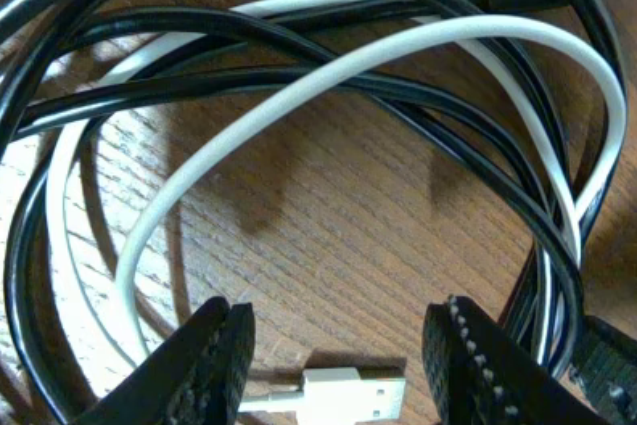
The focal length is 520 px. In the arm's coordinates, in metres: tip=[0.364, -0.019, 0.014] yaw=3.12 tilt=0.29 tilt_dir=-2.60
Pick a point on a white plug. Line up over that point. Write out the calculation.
White plug: at (340, 400)
Going straight down, the gripper lands at: (312, 262)
Error right in the picture: about 0.007 m
Error up in the picture: about -0.040 m
Picture right, in the arm's axes = (cos(yaw), sin(yaw)) = (cos(3.12), sin(3.12)) = (-1.000, 0.022)
Picture up, in the arm's axes = (-sin(yaw), cos(yaw)) = (-0.022, -1.000)
Move = error right * picture right + error up * picture up = 0.007 * (-1.000, 0.022) + (-0.040) * (-0.022, -1.000) = (-0.006, 0.040) m
Target = tip + move = (0.364, -0.019) + (-0.006, 0.040) = (0.358, 0.021) m
Length of the move = sqrt((-0.006)^2 + 0.040^2) = 0.040 m
Lined up to begin with (within 0.02 m)? 0.040 >= 0.02, so no
